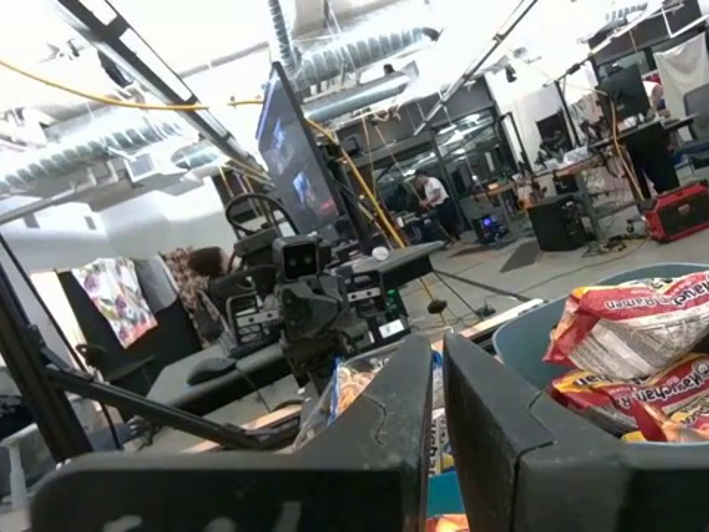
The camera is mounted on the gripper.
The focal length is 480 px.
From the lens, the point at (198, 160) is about 5.1 meters away.
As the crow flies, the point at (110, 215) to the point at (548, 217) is 4.1 meters.
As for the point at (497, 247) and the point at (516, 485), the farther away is the point at (497, 247).
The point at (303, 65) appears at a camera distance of 4.4 meters.
